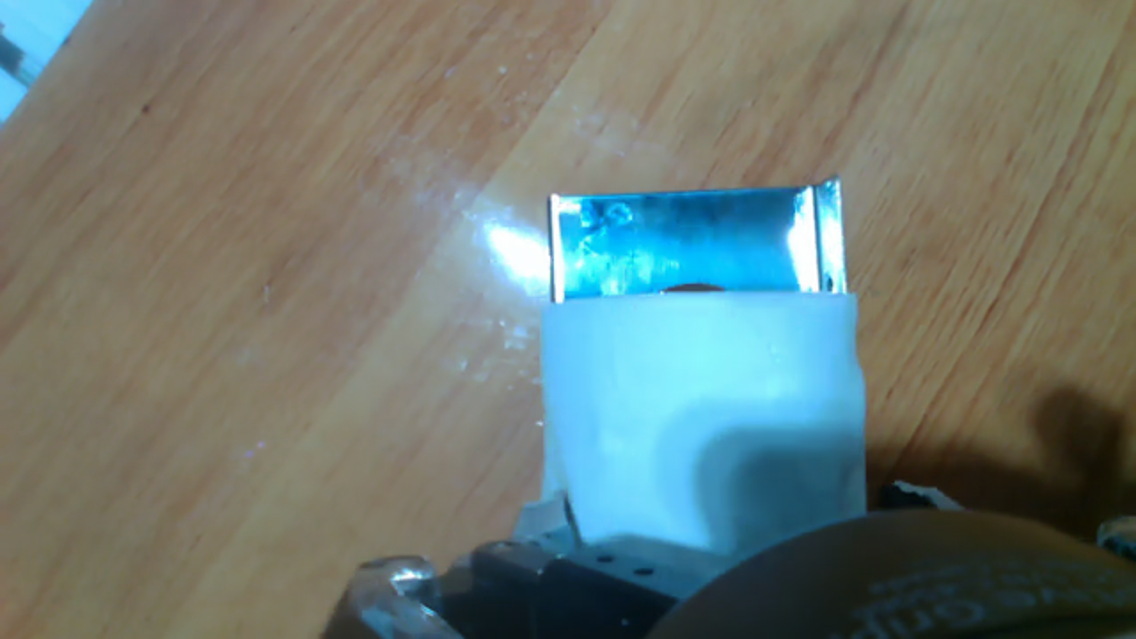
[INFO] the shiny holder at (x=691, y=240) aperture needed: 3 cm
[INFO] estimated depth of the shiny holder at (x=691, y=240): 29 cm
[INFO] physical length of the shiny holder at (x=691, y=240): 10 cm
